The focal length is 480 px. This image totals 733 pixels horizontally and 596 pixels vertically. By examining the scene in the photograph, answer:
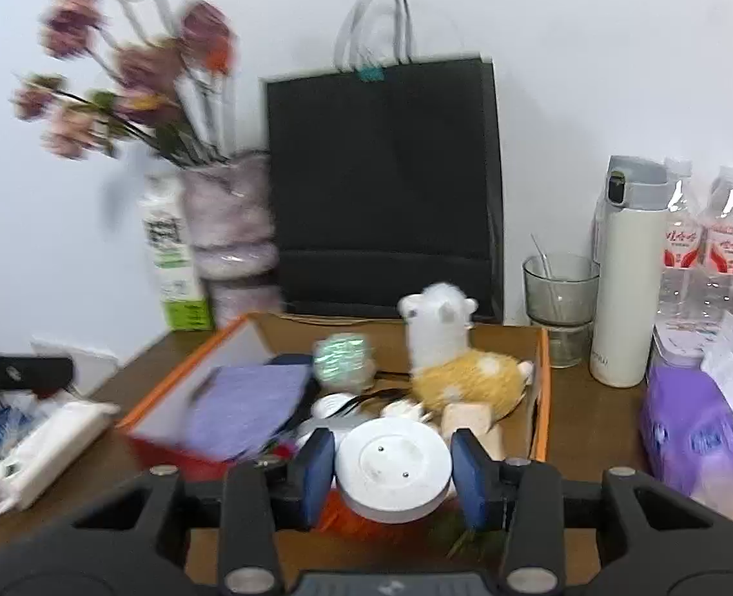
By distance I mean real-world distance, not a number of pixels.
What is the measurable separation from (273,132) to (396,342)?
0.264 m

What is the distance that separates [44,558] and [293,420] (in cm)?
35.8

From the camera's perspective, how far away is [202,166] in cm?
52.8

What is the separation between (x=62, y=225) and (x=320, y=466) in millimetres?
1012

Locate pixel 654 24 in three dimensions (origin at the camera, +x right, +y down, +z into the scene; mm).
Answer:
(303, -303, 387)

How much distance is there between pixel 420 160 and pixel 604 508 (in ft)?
1.352

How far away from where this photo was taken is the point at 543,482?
8.2 centimetres

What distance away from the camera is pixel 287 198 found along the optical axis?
522 millimetres

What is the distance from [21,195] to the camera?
0.893m

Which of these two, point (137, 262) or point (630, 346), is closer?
point (630, 346)

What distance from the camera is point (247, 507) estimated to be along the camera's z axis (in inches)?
2.92

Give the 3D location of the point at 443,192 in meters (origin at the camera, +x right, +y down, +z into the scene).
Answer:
(0.073, -0.102, 0.452)

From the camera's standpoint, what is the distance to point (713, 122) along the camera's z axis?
1.324ft

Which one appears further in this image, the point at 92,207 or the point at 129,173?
the point at 92,207

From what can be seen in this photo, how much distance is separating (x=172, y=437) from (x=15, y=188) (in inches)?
36.31

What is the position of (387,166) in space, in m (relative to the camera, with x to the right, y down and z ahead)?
(0.020, -0.132, 0.468)

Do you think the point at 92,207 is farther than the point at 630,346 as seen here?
Yes

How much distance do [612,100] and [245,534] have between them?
0.539 meters

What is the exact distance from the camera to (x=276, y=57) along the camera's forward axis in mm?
560

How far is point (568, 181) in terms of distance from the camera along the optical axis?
19.80 inches

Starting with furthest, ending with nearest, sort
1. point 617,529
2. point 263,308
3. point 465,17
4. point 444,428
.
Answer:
point 263,308, point 465,17, point 444,428, point 617,529

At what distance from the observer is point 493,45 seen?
1.540ft

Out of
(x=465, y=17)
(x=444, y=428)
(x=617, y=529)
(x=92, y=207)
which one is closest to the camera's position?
(x=617, y=529)
